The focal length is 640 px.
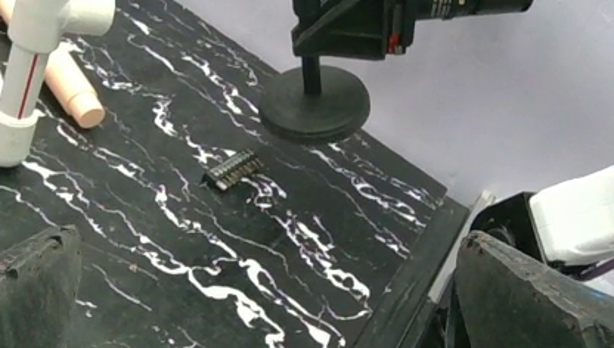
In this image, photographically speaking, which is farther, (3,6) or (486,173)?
(486,173)

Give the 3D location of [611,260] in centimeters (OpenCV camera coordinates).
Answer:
(21.5, 6.1, 46.2)

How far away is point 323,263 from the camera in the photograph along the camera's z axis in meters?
0.57

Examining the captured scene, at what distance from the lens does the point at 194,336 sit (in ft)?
1.46

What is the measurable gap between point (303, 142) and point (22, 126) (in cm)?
25.2

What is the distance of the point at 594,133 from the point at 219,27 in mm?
497

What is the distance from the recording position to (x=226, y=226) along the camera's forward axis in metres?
0.55

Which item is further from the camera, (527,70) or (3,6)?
(527,70)

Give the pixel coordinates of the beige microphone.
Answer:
(70, 84)

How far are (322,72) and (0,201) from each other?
32.4cm

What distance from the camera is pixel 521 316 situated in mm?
115

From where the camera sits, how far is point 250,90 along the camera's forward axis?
755 millimetres

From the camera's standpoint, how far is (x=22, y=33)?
402 millimetres

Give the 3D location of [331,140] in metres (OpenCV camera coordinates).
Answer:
(0.022, -0.031, 0.601)

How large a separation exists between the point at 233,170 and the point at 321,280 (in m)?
0.14

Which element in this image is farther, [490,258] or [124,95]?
[124,95]

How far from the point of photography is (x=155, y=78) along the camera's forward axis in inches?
26.70

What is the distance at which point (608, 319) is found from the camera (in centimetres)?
9.3
